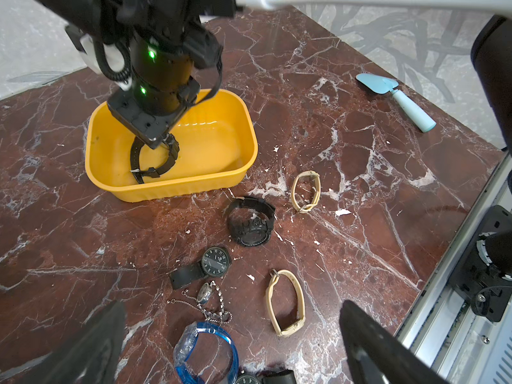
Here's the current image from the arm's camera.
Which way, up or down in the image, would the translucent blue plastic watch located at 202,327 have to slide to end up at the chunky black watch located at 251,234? up
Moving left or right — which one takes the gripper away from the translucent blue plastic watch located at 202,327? right
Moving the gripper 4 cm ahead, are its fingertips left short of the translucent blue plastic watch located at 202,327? Yep
